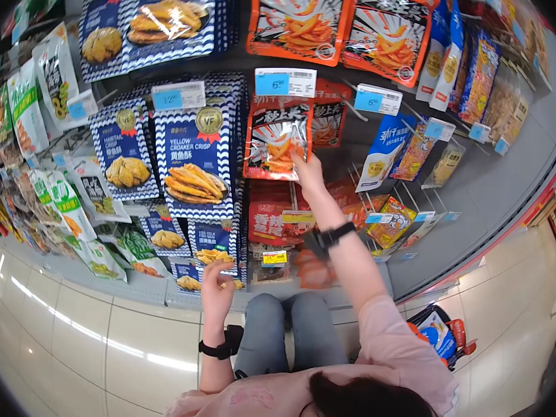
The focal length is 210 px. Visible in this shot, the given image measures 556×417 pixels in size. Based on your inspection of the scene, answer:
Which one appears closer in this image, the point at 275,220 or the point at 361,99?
the point at 361,99

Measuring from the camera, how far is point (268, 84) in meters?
0.252

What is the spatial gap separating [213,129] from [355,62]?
0.919 ft

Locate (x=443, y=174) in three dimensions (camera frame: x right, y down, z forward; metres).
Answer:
(0.575, -0.114, 0.567)

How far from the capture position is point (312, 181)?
394mm

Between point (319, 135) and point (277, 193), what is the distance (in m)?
0.223

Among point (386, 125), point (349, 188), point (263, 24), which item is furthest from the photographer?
point (349, 188)

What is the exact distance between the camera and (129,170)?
396 mm

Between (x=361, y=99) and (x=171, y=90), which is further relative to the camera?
(x=361, y=99)

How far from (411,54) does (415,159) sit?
15.08 inches

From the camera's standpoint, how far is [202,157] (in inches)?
14.10

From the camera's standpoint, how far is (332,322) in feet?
1.954

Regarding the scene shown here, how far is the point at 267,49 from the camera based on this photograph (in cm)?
28.1

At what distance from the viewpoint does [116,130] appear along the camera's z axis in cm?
33.9

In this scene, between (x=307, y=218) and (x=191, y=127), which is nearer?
(x=191, y=127)

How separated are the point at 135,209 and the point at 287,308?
2.041 feet

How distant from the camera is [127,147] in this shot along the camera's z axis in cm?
36.8

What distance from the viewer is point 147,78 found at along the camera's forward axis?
1.562 feet

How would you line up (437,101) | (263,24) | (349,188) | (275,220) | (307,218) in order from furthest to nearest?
(349,188) → (275,220) → (307,218) → (437,101) → (263,24)

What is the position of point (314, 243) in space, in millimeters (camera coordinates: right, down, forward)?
(73, 71, 421)

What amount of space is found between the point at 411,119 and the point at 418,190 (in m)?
0.720

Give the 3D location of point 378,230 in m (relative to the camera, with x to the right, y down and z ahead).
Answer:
(0.405, 0.091, 0.794)

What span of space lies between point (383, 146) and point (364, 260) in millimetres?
279
